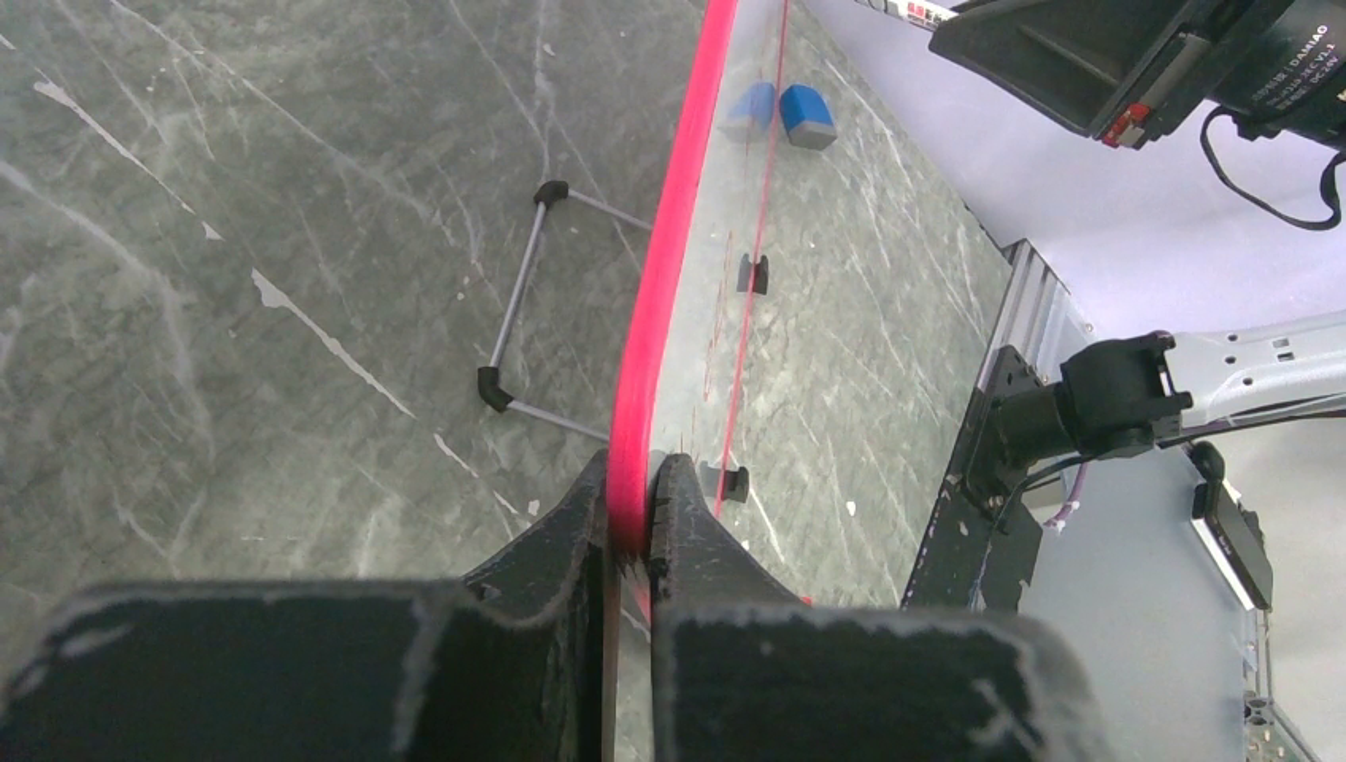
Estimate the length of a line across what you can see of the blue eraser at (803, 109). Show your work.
Physical size ≈ 5.6 cm
Edge pixels: (795, 85), (816, 148)
Size in pixels = sqrt((816 - 795)^2 + (148 - 85)^2) = 66 px
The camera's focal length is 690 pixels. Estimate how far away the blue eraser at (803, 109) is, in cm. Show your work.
Depth = focal length * physical size / size in pixels = 690 * 5.6 / 66 = 58.5 cm
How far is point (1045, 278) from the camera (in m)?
0.793
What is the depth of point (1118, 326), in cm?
81.3
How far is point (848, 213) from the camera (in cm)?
60.5
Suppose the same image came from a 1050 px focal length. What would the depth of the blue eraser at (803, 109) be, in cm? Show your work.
Depth = focal length * physical size / size in pixels = 1050 * 5.6 / 66 = 89.1 cm
